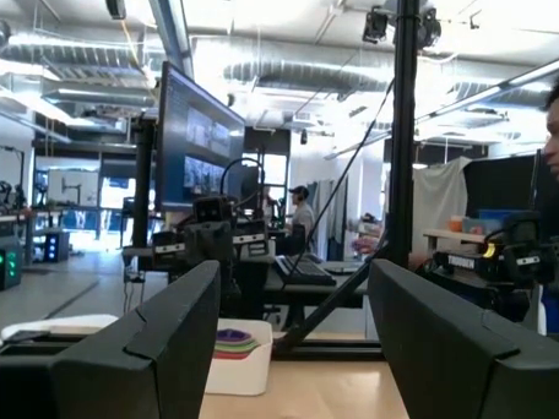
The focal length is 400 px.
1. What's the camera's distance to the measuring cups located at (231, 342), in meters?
0.64
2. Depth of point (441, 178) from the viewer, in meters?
3.95
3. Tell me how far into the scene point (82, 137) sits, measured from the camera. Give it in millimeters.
5766
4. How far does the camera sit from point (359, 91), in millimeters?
4977
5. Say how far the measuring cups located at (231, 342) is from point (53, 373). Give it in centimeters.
64
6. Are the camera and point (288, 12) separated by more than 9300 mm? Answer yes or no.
No.
